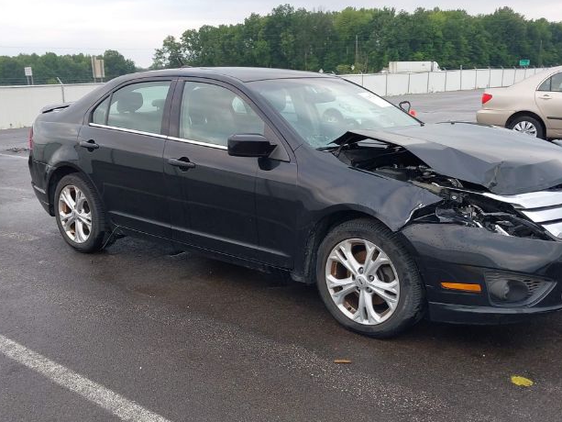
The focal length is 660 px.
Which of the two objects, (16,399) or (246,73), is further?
(246,73)

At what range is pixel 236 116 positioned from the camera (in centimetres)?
481

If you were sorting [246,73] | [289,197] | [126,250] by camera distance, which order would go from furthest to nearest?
[126,250], [246,73], [289,197]

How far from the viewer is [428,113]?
22121 mm

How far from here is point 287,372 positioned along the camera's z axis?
3744 millimetres

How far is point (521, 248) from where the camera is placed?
366 centimetres

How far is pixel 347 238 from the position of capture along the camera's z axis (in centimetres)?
413

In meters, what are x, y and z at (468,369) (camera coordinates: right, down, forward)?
(1.06, 0.90, 3.73)

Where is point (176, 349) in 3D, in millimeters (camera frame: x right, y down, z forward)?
(-639, 851, 4085)

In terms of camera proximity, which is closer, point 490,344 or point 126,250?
point 490,344

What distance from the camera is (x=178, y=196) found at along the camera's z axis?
5.05 metres

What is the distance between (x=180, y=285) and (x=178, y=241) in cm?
35

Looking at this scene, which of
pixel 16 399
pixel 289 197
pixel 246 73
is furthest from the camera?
pixel 246 73

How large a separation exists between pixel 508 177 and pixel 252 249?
5.86ft

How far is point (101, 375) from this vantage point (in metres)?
3.77

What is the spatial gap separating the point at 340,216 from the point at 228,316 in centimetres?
108

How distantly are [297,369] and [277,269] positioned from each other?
969mm

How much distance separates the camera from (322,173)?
4.25m

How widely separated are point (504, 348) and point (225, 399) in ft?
5.67

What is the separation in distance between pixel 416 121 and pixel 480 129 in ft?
2.36

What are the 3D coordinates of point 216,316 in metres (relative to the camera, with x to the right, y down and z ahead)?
(-0.44, 0.73, 4.61)

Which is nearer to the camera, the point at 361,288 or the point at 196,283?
the point at 361,288

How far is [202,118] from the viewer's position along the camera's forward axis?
16.4ft
